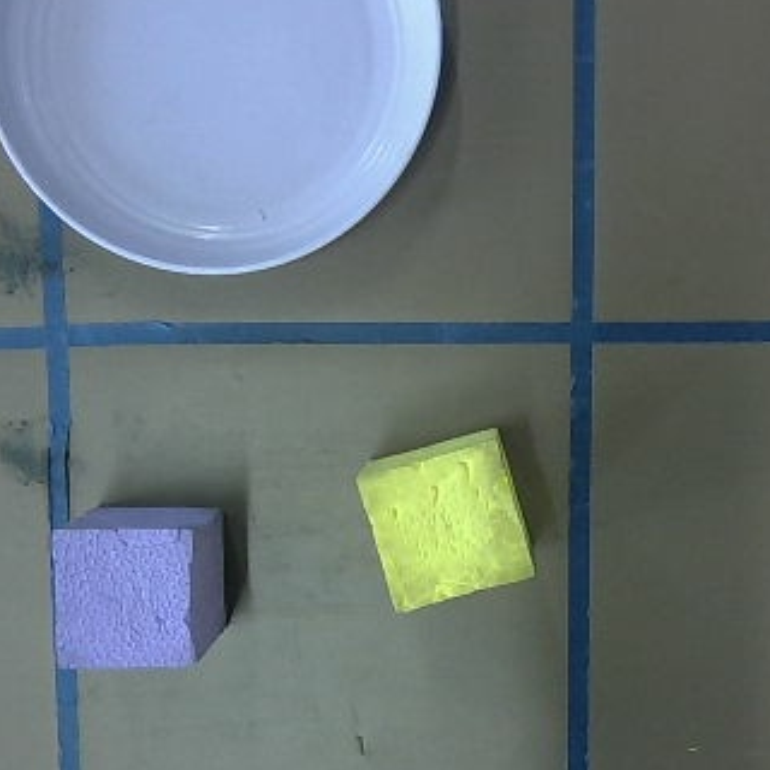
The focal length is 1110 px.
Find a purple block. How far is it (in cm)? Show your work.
Position in the image: (135, 569)
Opposite edges: (54, 588), (222, 588)
Size in the image = 222 - 54 = 168 px
True size ≈ 7.0 cm
Depth = focal length × true size / size in the image = 1110 × 7.0 / 168 = 46.2 cm
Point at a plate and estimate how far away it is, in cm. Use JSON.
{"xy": [205, 49], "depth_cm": 49.3}
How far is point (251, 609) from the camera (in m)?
0.519
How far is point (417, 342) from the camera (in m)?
0.508
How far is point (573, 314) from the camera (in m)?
0.507
